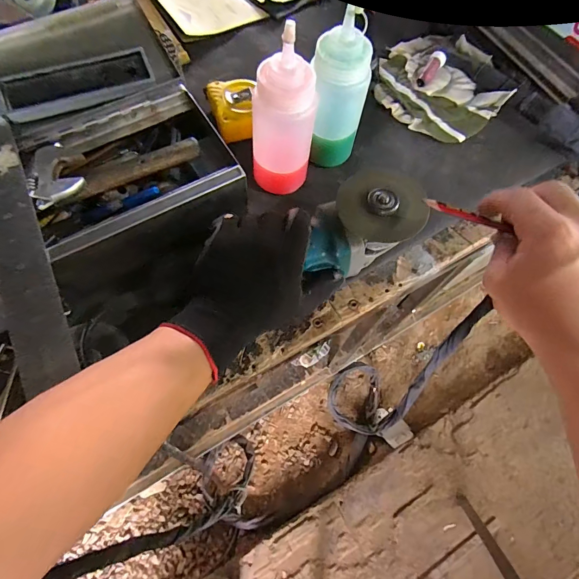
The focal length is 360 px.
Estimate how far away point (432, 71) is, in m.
0.52
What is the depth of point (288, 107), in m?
0.36
